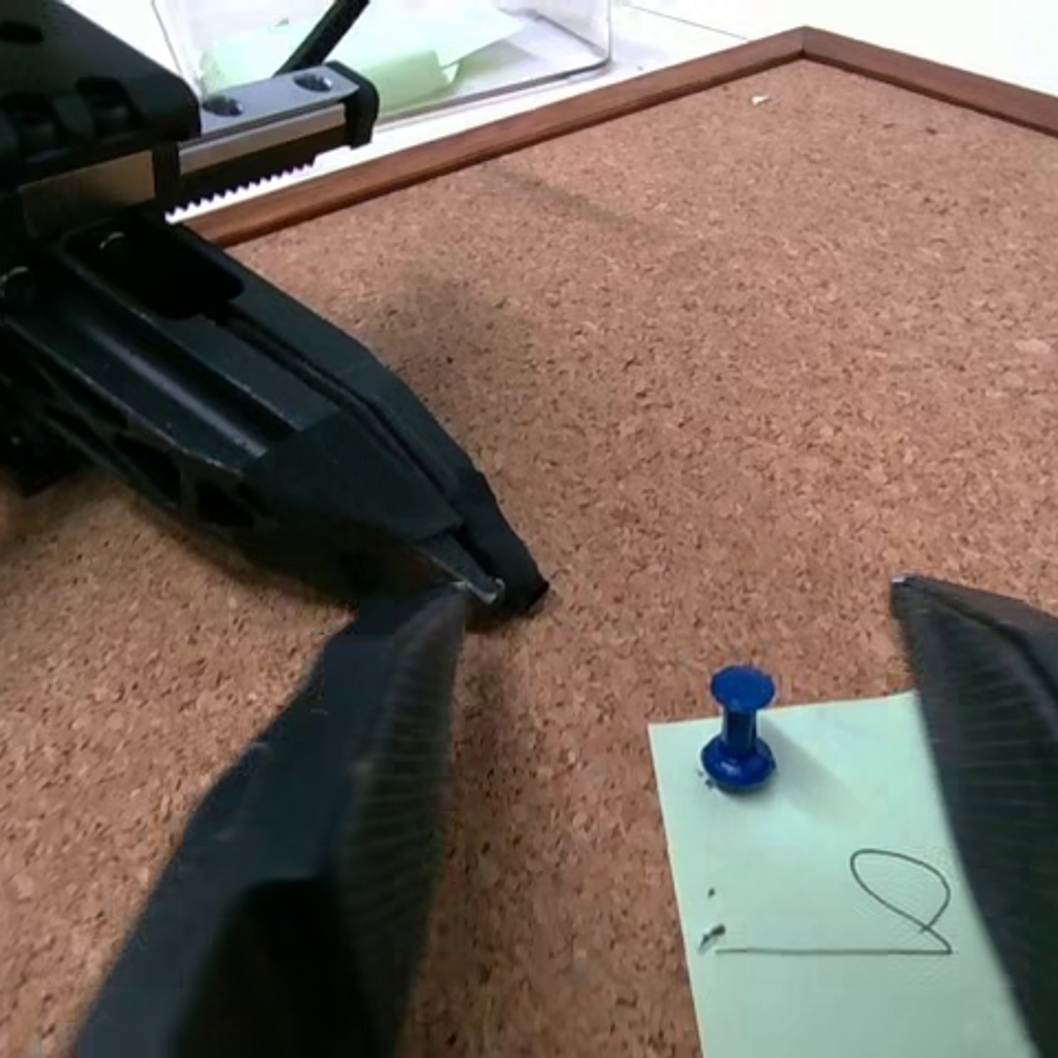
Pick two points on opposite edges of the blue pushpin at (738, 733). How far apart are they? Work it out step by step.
Real span ≈ 1.4 cm
Opposite edges: (738, 666), (738, 792)
Span in pixels = 792 - 666 = 126 px
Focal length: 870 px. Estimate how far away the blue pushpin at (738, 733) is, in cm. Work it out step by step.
Distance from the camera = focal length · real span / span in pixels = 870 · 1.4 / 126 = 9.7 cm
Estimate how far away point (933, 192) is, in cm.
19.8
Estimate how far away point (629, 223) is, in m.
0.197
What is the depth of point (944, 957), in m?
0.083
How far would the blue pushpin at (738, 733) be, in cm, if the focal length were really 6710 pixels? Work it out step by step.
Distance from the camera = focal length · real span / span in pixels = 6710 · 1.4 / 126 = 74.6 cm
